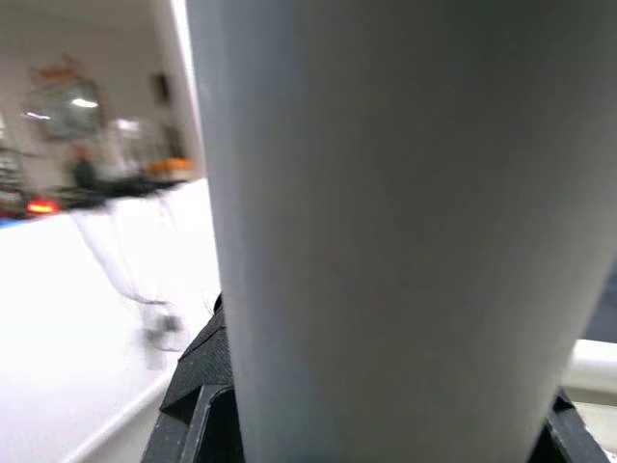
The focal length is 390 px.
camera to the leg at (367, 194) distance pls 4.2 cm or so.
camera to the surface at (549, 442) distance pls 6.3 cm or so.
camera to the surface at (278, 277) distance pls 4.8 cm or so.
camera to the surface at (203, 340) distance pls 7.5 cm or so.
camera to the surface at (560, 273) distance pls 4.6 cm or so.
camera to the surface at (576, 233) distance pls 4.4 cm or so.
